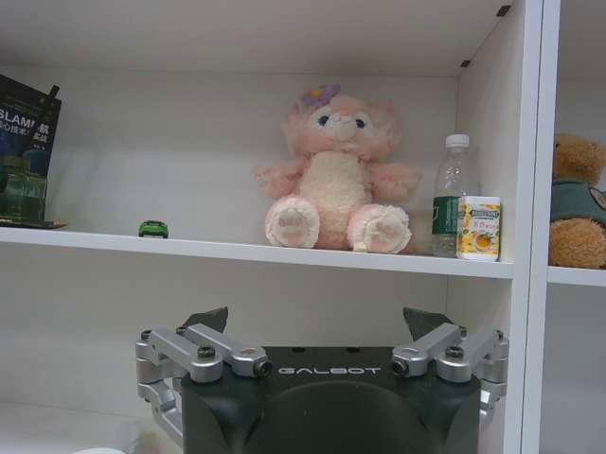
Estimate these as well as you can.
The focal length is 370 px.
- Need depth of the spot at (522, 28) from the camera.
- It's 43.3 cm away.
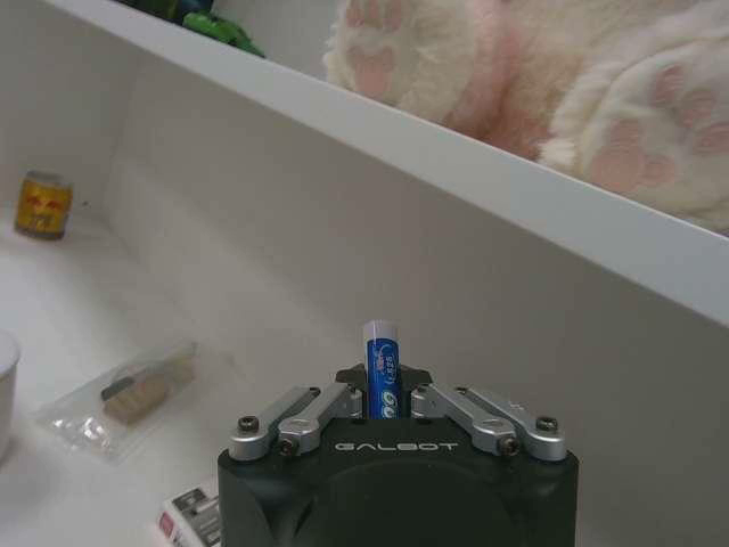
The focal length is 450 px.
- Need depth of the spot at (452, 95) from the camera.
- It's 18.2 cm away.
